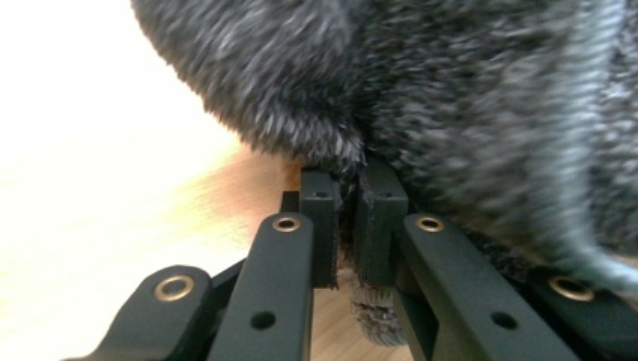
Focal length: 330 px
Not the pixel distance, the real one: how far is the grey knit near (452, 113) from the spot at (113, 17)? Tell me briefly.
I'd say 283 millimetres.
Not the pixel distance, the real one: how far is the spot at (587, 89) from the spot at (65, 328)? Tell me briefly.
I'd say 182 millimetres.
Not the pixel distance, the real one: how far is the spot at (277, 142) from the spot at (607, 301)? Tell me briefly.
I'd say 79 millimetres.
Not the pixel distance, the real one: how far is the spot at (580, 259) from the spot at (250, 112)? Tell me briefly.
I'd say 80 millimetres.
